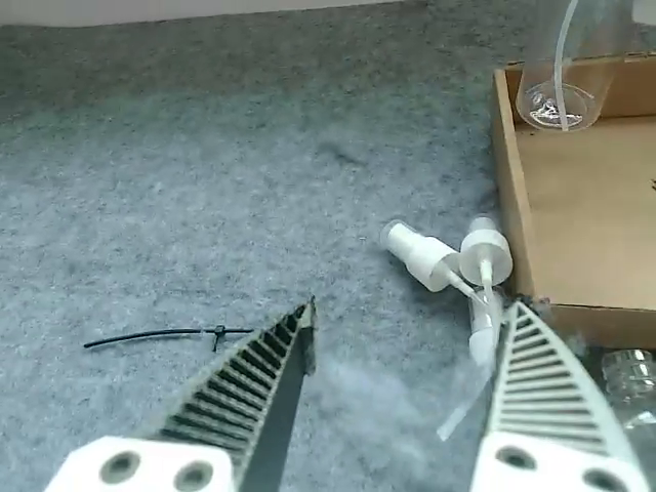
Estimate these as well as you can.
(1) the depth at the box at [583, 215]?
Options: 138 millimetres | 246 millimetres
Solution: 246 millimetres
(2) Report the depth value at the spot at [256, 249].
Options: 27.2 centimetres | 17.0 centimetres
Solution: 27.2 centimetres
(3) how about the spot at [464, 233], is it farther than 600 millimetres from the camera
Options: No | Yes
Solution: No
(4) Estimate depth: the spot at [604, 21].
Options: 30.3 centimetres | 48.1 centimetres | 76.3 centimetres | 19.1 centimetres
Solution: 19.1 centimetres
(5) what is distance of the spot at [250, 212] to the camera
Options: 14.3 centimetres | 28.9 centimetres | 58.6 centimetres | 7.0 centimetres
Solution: 28.9 centimetres
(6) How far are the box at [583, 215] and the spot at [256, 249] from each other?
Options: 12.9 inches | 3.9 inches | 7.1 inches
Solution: 7.1 inches
